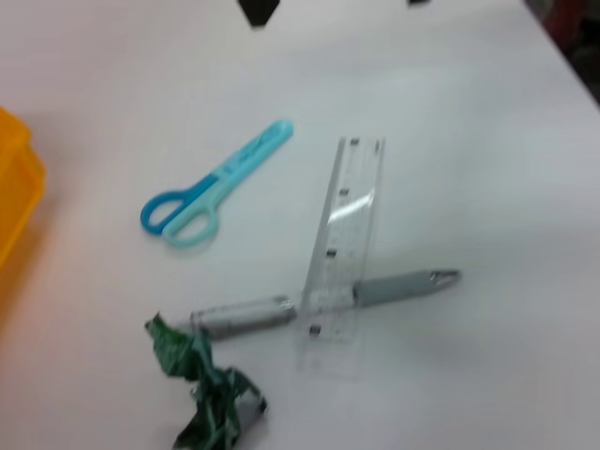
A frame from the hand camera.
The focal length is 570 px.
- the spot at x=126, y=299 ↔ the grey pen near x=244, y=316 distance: 2.9 inches
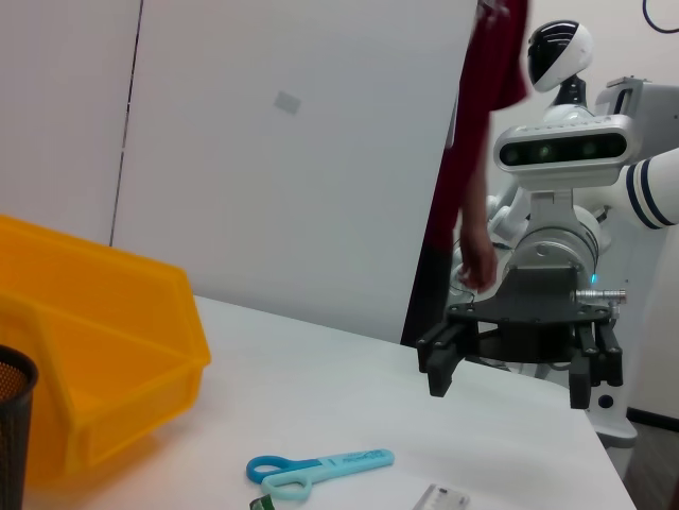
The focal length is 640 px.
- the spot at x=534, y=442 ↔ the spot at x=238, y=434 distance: 10.8 inches
